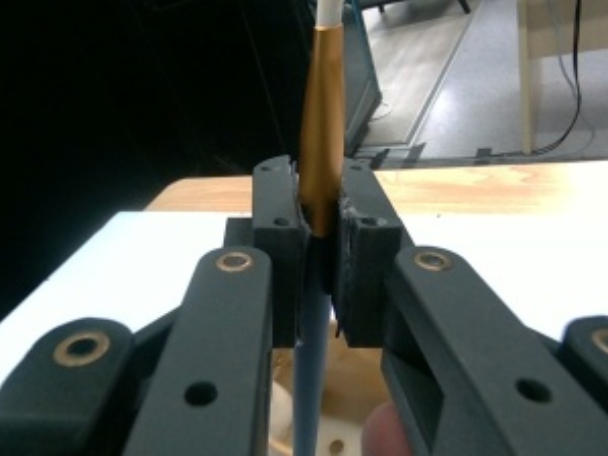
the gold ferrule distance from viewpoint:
0.09 m
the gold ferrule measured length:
0.04 m
